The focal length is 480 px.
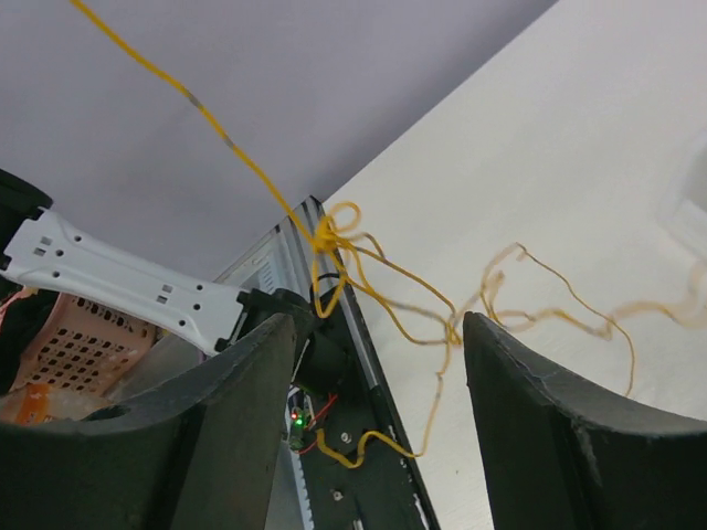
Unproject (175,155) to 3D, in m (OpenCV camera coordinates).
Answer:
(-0.244, -0.151, 0.669)

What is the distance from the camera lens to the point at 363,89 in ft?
2.205

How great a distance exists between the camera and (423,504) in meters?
0.406

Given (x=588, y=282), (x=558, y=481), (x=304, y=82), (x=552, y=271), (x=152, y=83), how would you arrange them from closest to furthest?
(x=558, y=481) → (x=588, y=282) → (x=552, y=271) → (x=152, y=83) → (x=304, y=82)

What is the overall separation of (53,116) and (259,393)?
0.636m

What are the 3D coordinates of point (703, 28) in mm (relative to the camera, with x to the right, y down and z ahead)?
(345, -234, 447)

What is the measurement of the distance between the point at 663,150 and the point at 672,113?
0.043 meters

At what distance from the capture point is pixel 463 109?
0.620 metres

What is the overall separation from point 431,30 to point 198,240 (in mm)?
467

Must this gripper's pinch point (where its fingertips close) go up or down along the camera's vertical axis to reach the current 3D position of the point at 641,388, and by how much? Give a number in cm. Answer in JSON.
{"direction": "down", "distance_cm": 7.4}

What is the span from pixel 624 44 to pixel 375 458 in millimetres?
508

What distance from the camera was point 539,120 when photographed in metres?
0.526

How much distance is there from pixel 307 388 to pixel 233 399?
1.370ft

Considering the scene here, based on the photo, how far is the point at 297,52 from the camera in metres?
0.618

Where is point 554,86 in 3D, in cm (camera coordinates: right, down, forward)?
(23.3, -20.7, 53.8)

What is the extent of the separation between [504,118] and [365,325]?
0.976ft

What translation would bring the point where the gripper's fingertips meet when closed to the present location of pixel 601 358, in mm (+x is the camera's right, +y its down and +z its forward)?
(190, 57, 218)

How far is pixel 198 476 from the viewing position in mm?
75

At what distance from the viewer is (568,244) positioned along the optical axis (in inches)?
17.03

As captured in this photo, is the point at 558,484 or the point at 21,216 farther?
the point at 21,216

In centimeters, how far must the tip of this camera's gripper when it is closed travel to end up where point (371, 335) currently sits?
39.4

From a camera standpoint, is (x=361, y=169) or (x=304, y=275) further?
(x=361, y=169)

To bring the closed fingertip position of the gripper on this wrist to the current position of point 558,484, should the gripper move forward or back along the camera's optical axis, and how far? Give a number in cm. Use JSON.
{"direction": "back", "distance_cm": 8.1}

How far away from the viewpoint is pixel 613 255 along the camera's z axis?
1.311ft

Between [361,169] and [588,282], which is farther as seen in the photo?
[361,169]

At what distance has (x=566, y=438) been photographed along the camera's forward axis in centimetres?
6.5

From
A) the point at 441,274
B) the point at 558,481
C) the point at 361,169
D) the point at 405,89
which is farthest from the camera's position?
the point at 361,169
